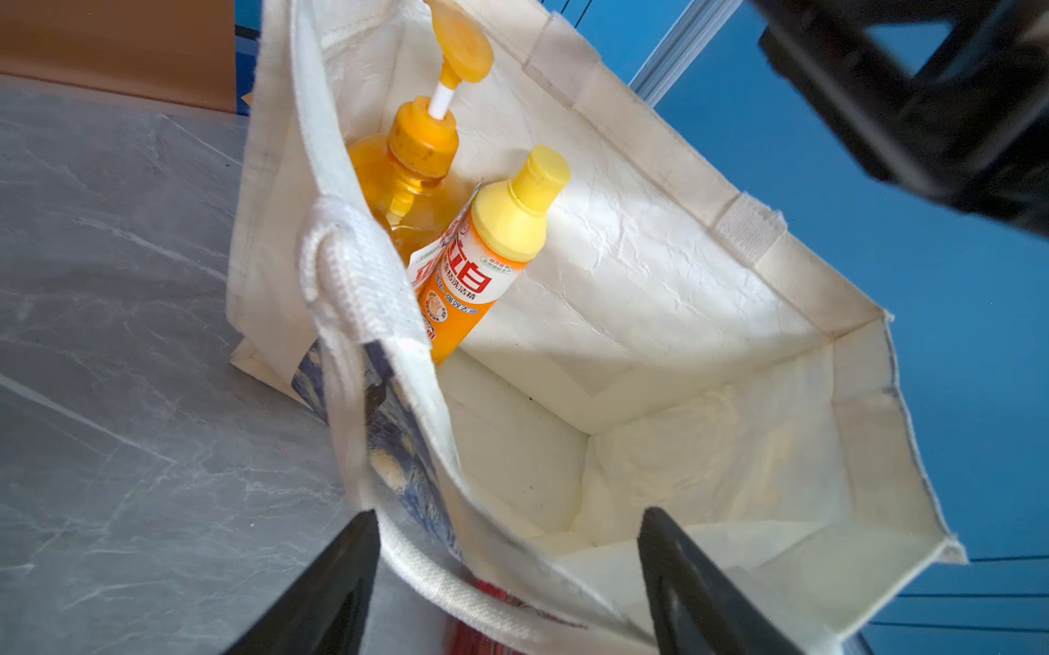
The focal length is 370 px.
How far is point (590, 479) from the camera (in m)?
0.403
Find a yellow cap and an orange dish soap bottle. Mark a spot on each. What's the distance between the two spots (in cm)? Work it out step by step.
Yellow cap: pixel (544, 176), depth ≈ 20.7 cm
Orange dish soap bottle: pixel (500, 235), depth ≈ 23.2 cm
Offset across the image ≈ 3.6 cm
Depth offset = 23.2 - 20.7 = 2.5 cm
Straight-line distance = sqrt(offset across the image^2 + depth offset^2) = sqrt(3.6^2 + 2.5^2) = 4.4 cm
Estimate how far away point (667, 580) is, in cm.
8.4
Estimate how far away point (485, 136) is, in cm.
25.0
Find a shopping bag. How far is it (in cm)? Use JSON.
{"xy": [675, 371], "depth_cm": 32.3}
